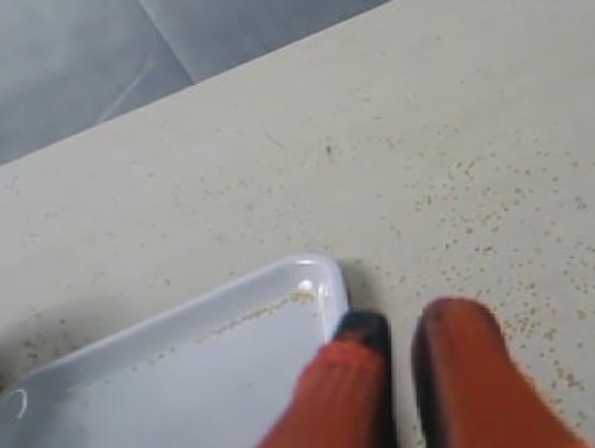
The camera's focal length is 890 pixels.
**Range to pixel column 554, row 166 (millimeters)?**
Maybe 424 millimeters.

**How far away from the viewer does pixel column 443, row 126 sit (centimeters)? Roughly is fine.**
It's about 50 centimeters away.

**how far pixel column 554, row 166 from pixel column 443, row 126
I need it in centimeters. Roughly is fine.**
9 centimeters

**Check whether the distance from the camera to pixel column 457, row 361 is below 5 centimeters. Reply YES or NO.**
NO

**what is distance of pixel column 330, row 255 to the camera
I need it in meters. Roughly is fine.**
0.45 meters from the camera.

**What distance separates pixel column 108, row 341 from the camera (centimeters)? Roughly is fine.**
45 centimeters or so.

